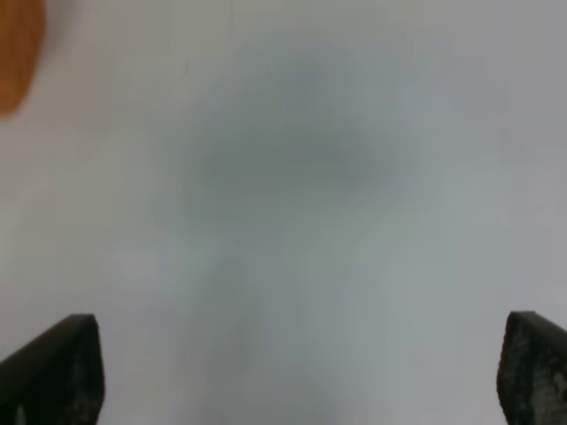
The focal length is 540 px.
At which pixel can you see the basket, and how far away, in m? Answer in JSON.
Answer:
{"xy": [17, 53], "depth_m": 0.384}

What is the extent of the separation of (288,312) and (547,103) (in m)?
0.282

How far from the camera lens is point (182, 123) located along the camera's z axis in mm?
436

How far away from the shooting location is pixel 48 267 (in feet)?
1.239

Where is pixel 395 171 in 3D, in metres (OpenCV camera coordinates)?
(0.086, -0.033, 0.421)

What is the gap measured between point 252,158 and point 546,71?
0.873ft

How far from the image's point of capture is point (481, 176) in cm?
42.1

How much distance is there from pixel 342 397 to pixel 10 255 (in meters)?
0.247

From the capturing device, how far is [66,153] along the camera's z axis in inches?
16.56

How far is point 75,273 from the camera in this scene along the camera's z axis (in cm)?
37.6

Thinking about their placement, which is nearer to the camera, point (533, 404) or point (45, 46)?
point (533, 404)

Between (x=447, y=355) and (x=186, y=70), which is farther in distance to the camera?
(x=186, y=70)

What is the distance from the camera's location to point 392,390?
1.131 ft

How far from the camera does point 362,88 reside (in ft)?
1.500

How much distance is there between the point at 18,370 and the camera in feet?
0.298

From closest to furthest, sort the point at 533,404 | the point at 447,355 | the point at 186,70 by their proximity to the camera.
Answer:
1. the point at 533,404
2. the point at 447,355
3. the point at 186,70

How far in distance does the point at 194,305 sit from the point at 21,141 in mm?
195

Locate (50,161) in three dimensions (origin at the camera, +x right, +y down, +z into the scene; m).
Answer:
(-0.180, -0.040, 0.417)
